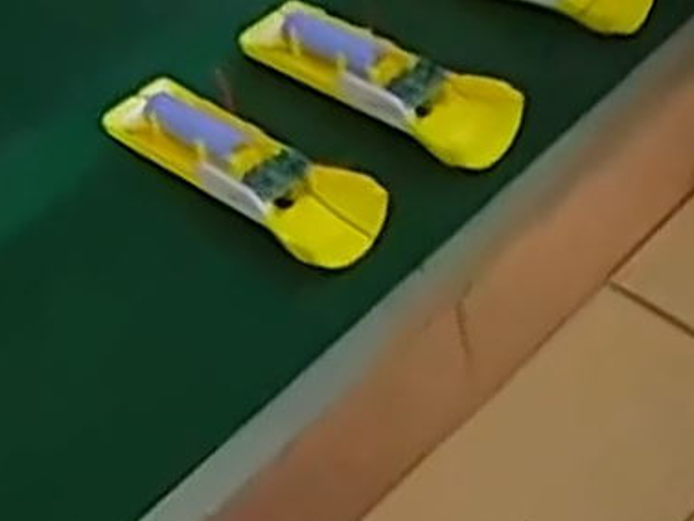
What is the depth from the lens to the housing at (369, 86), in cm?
69.8
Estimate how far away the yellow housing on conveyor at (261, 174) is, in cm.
65.2
